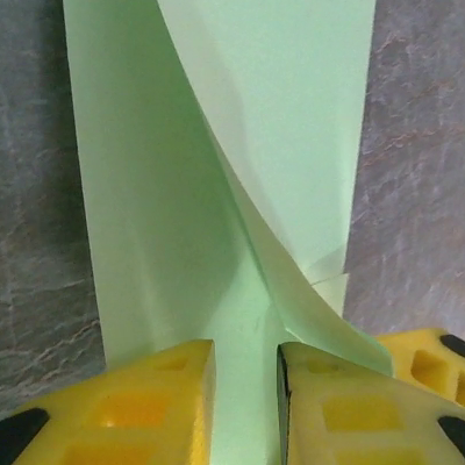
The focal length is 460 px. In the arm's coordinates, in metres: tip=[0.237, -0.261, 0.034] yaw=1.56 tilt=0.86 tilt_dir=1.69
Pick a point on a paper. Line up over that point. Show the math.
Paper: pixel (259, 93)
Where the gripper would land: (188, 331)
Gap right in the image: about 0.029 m
Gap up in the image: about 0.050 m
Image right, in the arm's axes = (cos(yaw), sin(yaw)) = (cos(1.56), sin(1.56)) = (0.011, 1.000)
Image up, in the arm's axes = (-sin(yaw), cos(yaw)) = (-1.000, 0.011)
Move = gap right * image right + gap up * image up = 0.029 * (0.011, 1.000) + 0.050 * (-1.000, 0.011) = (-0.050, 0.030) m
Goal = tip + move = (0.237, -0.261) + (-0.050, 0.030) = (0.187, -0.231) m
Distance to move = sqrt((-0.050)^2 + 0.030^2) = 0.058 m
Already lined up (within 0.02 m)? 0.058 >= 0.02, so no
